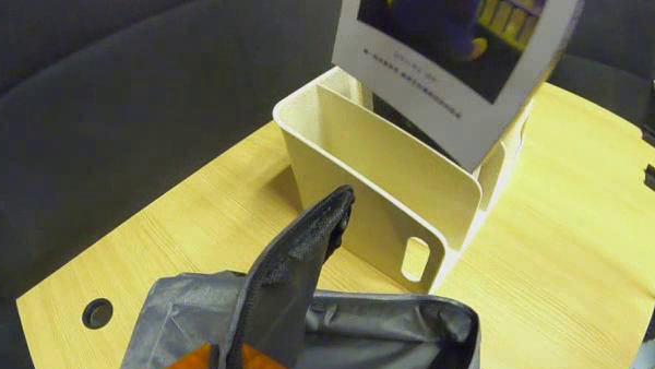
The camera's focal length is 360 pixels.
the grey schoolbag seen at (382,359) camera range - 13.2 inches
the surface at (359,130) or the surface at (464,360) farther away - The surface at (359,130)
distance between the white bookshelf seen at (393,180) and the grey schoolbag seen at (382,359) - 9.6 inches
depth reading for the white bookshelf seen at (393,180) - 17.7 inches
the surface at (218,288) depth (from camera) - 15.5 inches
